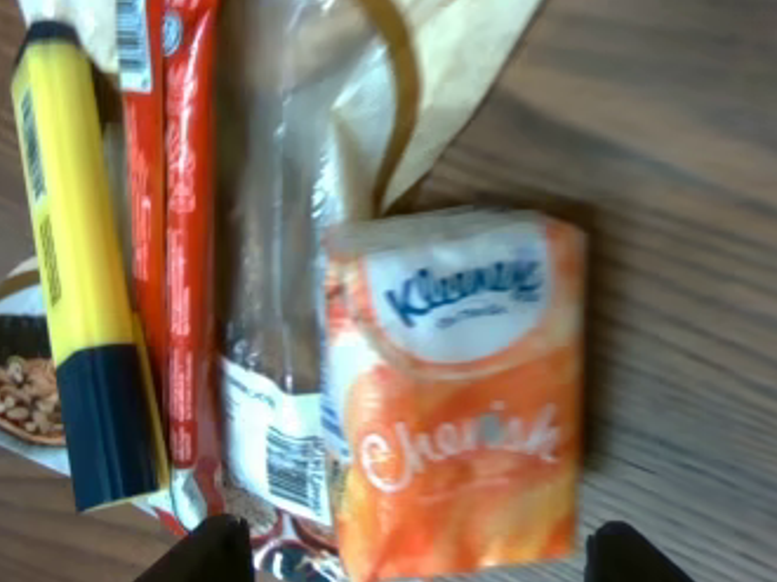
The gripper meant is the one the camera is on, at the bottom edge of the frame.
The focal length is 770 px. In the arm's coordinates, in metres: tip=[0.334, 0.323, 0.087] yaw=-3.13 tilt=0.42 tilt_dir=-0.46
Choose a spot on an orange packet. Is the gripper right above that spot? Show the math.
Orange packet: pixel (450, 283)
Spot straight below the gripper: (547, 382)
Gap right in the image ≈ -0.018 m
Gap up in the image ≈ 0.021 m
Image right, in the arm's axes = (cos(yaw), sin(yaw)) = (cos(-3.13), sin(-3.13)) = (-1.000, -0.012)
Image up, in the arm's axes = (-sin(yaw), cos(yaw)) = (0.012, -1.000)
Move = gap right × image right + gap up × image up = -0.018 × (-1.000, -0.012) + 0.021 × (0.012, -1.000) = (0.018, -0.021) m
New position = tip + move = (0.334, 0.323) + (0.018, -0.021) = (0.352, 0.302) m
Distance to move = √(0.018² + (-0.021)²) = 0.028 m
Lined up (within 0.02 m)? 0.028 ≥ 0.02, so no
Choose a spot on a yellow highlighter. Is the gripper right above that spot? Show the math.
Yellow highlighter: pixel (116, 448)
Spot straight below the gripper: (547, 382)
Gap right in the image ≈ -0.085 m
Gap up in the image ≈ -0.018 m
Image right, in the arm's axes = (cos(yaw), sin(yaw)) = (cos(-3.13), sin(-3.13)) = (-1.000, -0.012)
Image up, in the arm's axes = (-sin(yaw), cos(yaw)) = (0.012, -1.000)
Move = gap right × image right + gap up × image up = -0.085 × (-1.000, -0.012) + (-0.018) × (0.012, -1.000) = (0.085, 0.019) m
New position = tip + move = (0.334, 0.323) + (0.085, 0.019) = (0.419, 0.342) m
Distance to move = √(0.085² + 0.019²) = 0.087 m
Lined up (within 0.02 m)? 0.087 ≥ 0.02, so no
